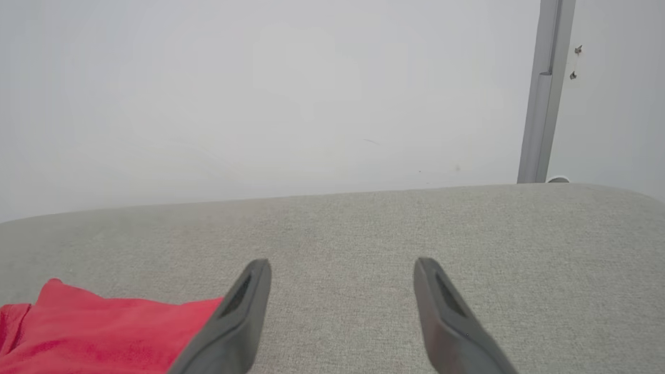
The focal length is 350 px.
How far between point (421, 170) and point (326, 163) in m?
0.17

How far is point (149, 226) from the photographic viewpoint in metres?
0.47

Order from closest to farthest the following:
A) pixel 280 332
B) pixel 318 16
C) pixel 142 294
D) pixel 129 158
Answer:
pixel 280 332 → pixel 142 294 → pixel 318 16 → pixel 129 158

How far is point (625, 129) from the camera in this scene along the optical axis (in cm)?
63.6

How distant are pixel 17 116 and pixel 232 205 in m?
0.56

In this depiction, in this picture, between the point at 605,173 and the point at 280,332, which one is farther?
the point at 605,173

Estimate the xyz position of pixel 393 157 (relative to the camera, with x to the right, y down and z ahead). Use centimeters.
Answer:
(10.8, -5.2, 63.7)

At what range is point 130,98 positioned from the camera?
2.140 ft

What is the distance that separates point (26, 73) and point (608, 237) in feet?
3.05

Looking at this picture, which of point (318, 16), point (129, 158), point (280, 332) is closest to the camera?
point (280, 332)

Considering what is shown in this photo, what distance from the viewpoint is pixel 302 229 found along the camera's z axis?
40.3 cm

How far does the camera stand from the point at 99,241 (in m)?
0.46

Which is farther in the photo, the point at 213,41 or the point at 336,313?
the point at 213,41

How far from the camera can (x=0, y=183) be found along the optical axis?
78.7cm

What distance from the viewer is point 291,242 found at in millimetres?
383

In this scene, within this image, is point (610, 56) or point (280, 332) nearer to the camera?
point (280, 332)

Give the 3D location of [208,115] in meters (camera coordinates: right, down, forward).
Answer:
(-0.225, -0.129, 0.647)

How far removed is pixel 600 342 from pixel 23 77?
0.93 metres

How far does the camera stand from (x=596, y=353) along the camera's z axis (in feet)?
0.74

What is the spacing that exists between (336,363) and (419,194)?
25.7cm

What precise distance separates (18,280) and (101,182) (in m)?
0.38

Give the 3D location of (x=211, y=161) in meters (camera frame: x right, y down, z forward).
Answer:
(-0.234, -0.048, 0.689)

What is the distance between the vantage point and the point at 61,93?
0.66 metres
